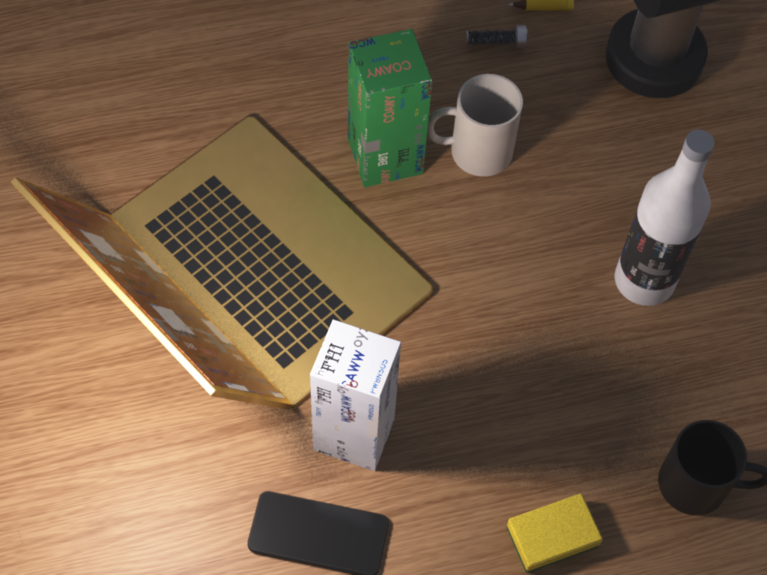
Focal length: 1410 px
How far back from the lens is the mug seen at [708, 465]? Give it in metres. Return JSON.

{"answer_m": 1.63}

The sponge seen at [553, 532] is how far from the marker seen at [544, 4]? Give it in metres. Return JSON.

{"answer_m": 0.75}

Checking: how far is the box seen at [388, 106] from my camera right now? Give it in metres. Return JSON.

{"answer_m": 1.66}

